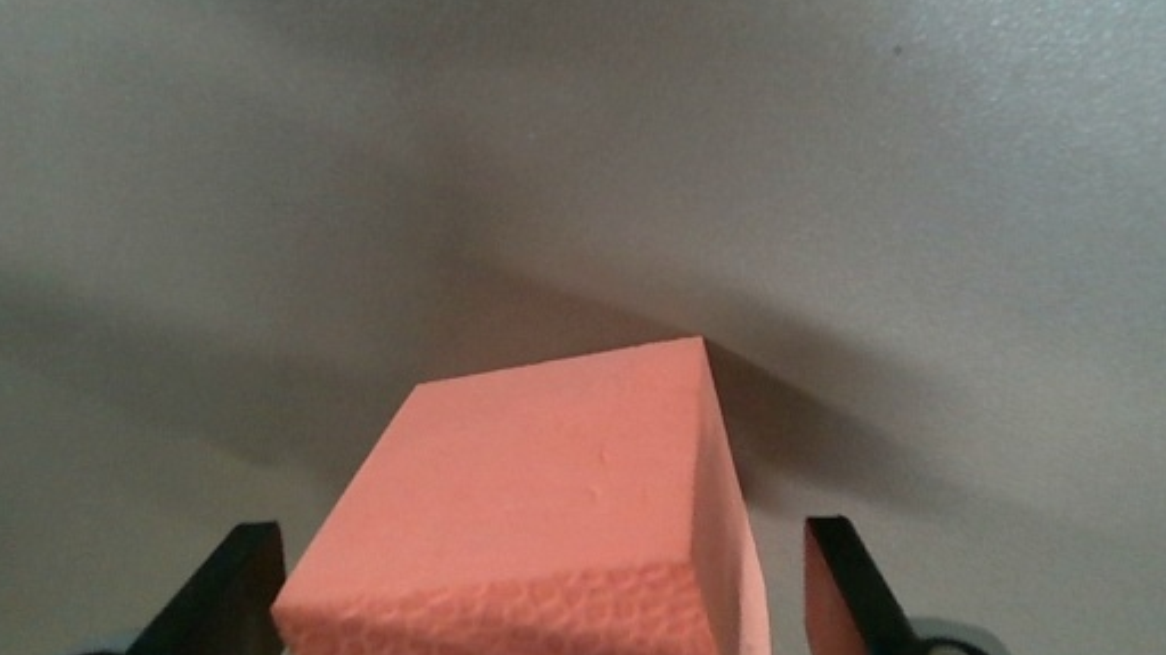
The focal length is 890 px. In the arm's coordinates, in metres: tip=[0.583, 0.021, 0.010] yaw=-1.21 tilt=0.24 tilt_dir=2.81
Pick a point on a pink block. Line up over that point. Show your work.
Pink block: pixel (532, 576)
Going straight down, the gripper lands at: (562, 484)
Error right in the picture: about 0.009 m (measured in the arm's xy plane; from this camera angle, the point appears left of the landing spot)
Error up in the picture: about 0.031 m (measured in the arm's xy plane; from this camera angle, the point appears below the landing spot)
Picture right, in the arm's axes = (cos(yaw), sin(yaw)) = (cos(-1.21), sin(-1.21)) = (0.353, -0.936)
Picture up, in the arm's axes = (-sin(yaw), cos(yaw)) = (0.936, 0.353)
Move = error right * picture right + error up * picture up = 0.009 * (0.353, -0.936) + 0.031 * (0.936, 0.353) = (0.032, 0.003) m
New position = tip + move = (0.583, 0.021) + (0.032, 0.003) = (0.615, 0.024) m
Distance to move = sqrt(0.032^2 + 0.003^2) = 0.032 m
Lined up already (within 0.02 m)? 0.032 >= 0.02, so no
